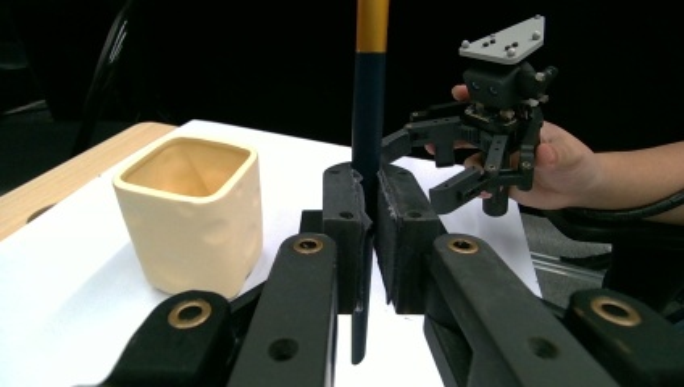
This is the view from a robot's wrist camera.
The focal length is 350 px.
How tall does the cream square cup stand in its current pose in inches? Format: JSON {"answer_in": 4.4}
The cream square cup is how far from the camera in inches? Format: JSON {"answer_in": 8.7}
